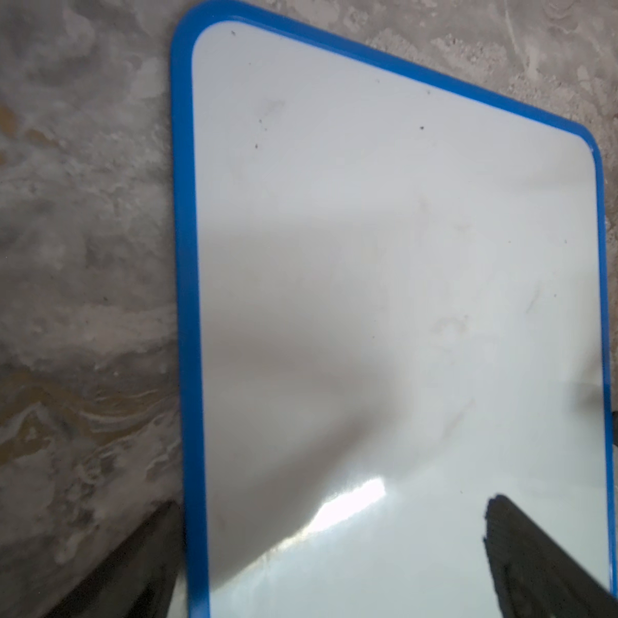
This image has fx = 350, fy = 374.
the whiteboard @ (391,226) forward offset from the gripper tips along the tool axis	3 inches
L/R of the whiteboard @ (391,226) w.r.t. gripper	right
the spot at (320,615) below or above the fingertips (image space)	below
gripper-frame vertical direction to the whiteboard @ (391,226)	up
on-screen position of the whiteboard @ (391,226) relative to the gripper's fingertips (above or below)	above
